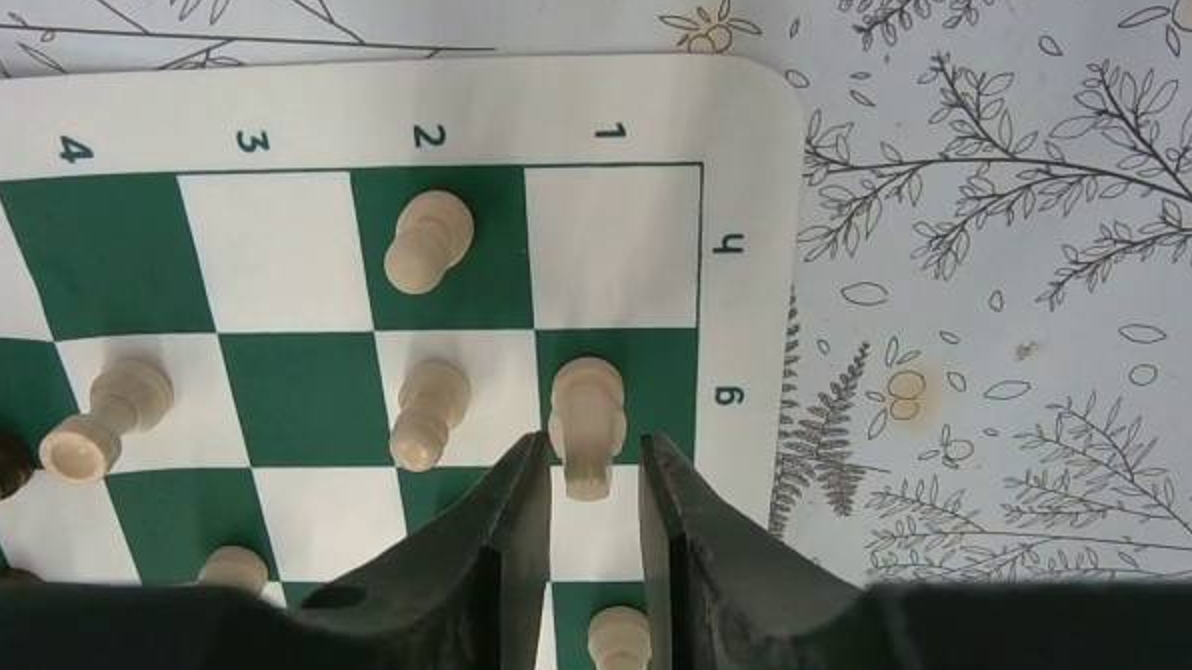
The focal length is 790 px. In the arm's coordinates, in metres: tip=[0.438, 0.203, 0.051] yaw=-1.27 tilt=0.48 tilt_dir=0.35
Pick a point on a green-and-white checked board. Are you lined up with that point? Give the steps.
Green-and-white checked board: at (197, 223)
Going straight down, the gripper lands at: (588, 454)
Offset right in the picture ~ -0.086 m
Offset up in the picture ~ 0.037 m
Picture right, in the arm's axes = (cos(yaw), sin(yaw)) = (cos(-1.27), sin(-1.27)) = (0.296, -0.955)
Picture up, in the arm's axes = (-sin(yaw), cos(yaw)) = (0.955, 0.296)
Move = offset right * picture right + offset up * picture up = -0.086 * (0.296, -0.955) + 0.037 * (0.955, 0.296) = (0.010, 0.093) m
Goal = tip + move = (0.438, 0.203) + (0.010, 0.093) = (0.448, 0.296) m
Distance to move = sqrt(0.010**2 + 0.093**2) = 0.094 m
Lined up (within 0.02 m)? 0.094 >= 0.02, so no
